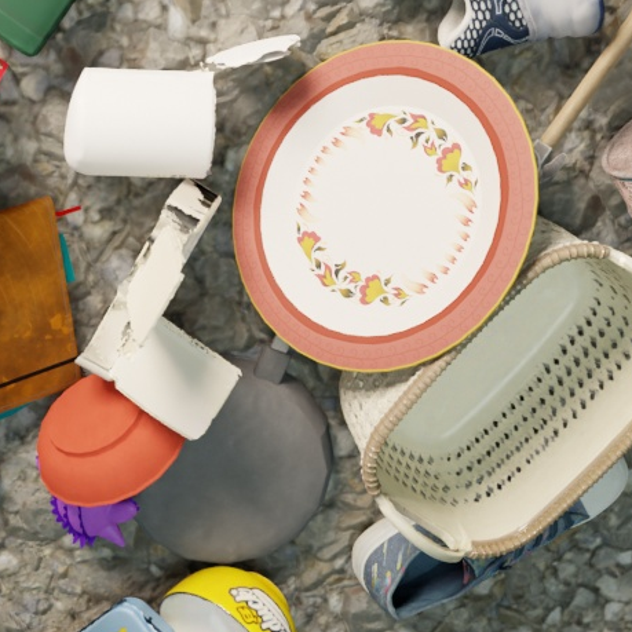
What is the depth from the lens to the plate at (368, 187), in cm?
87.4
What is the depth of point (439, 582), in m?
0.96
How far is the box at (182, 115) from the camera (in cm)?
88.1
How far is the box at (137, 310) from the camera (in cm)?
88.0
